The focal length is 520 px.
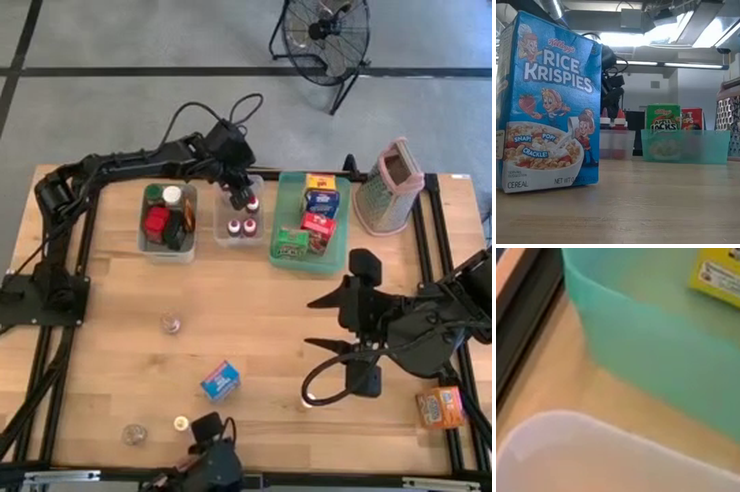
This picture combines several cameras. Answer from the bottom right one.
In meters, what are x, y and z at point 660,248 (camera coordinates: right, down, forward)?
(0.019, -0.058, 0.264)

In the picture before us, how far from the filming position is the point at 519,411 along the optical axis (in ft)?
0.72

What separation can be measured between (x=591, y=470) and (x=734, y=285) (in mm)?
108

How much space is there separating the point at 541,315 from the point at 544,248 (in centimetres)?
3.4

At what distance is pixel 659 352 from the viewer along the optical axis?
0.19 metres

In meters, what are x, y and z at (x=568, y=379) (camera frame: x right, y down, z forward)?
(-0.022, 0.004, 0.230)

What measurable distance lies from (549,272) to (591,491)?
0.10 meters

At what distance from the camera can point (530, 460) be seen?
17.2 centimetres

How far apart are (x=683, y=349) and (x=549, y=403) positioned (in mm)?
71

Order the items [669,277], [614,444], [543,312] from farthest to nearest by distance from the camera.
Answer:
[669,277], [543,312], [614,444]

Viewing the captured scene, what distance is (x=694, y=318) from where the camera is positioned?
24.8 centimetres

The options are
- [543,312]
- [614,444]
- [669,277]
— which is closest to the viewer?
[614,444]

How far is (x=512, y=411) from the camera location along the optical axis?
220 millimetres

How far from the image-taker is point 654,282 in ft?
0.84

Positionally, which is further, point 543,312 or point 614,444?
point 543,312

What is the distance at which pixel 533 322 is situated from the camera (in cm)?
23.1

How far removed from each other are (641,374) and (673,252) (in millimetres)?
79

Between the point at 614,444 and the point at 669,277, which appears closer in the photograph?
the point at 614,444

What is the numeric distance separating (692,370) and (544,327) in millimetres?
80

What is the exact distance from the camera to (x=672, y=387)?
8.28 inches

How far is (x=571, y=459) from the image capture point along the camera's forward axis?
6.95 inches

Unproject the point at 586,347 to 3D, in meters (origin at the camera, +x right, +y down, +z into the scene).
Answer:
(-0.015, -0.010, 0.236)
